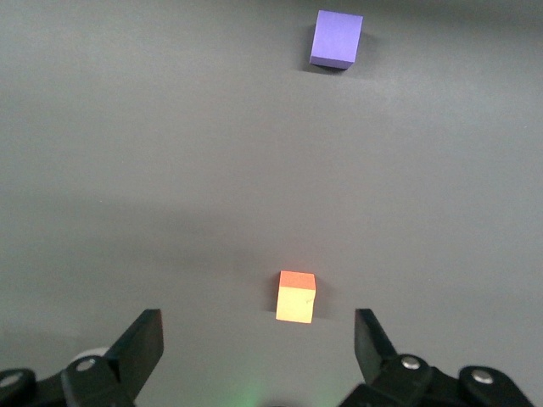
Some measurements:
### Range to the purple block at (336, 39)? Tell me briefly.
It's about 44.9 centimetres away.

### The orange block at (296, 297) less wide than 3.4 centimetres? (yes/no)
No

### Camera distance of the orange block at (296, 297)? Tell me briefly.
Looks like 53.8 centimetres.

